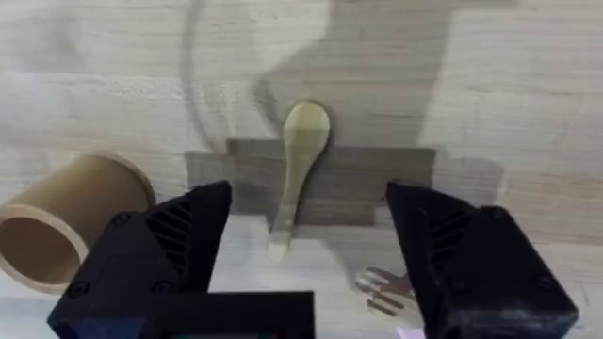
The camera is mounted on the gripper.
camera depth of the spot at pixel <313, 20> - 0.170 metres
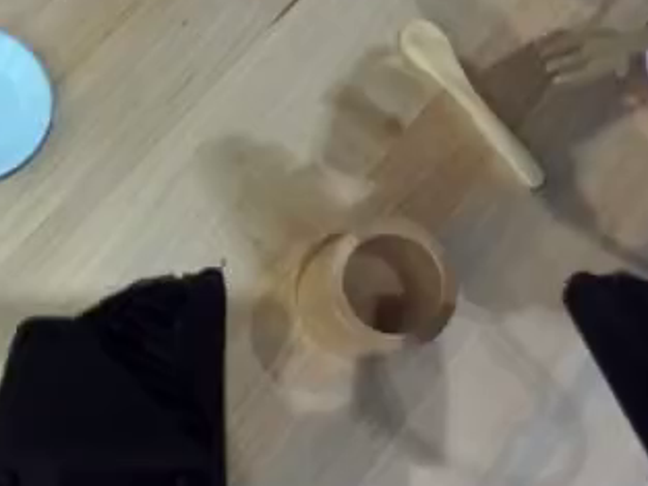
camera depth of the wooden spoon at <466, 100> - 0.415 metres
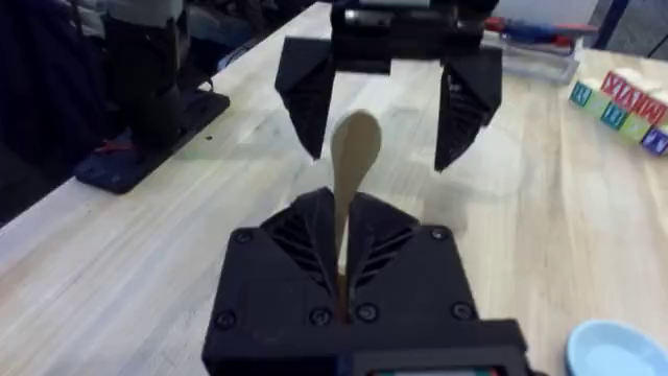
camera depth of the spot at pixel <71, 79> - 1.331 metres
